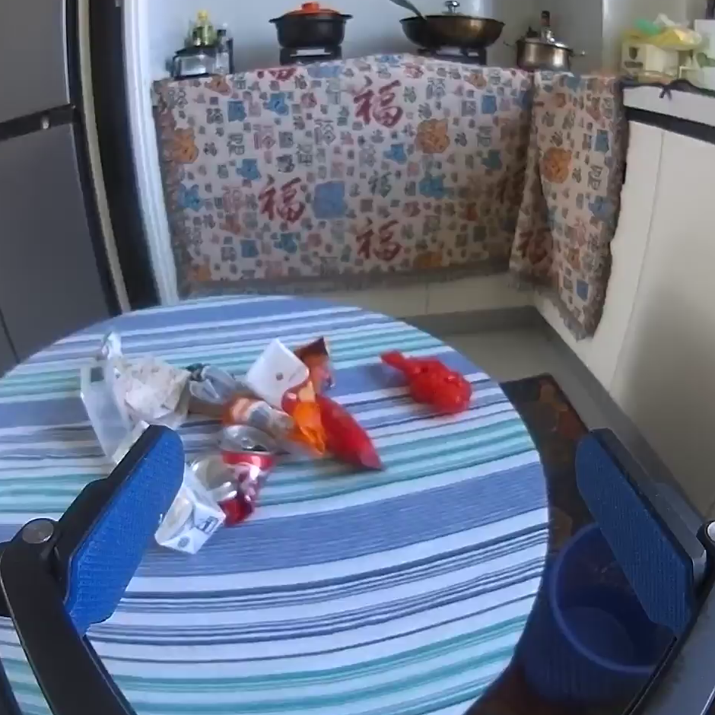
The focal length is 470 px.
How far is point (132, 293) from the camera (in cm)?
114.2
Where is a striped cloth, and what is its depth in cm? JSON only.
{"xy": [344, 593], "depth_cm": 29.5}
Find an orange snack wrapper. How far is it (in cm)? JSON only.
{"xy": [308, 424], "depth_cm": 39.3}
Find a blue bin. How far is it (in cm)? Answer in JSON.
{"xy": [590, 622], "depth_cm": 57.3}
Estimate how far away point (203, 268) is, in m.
1.20
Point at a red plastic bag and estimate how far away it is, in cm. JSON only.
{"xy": [435, 379], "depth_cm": 48.5}
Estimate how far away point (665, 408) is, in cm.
80.8
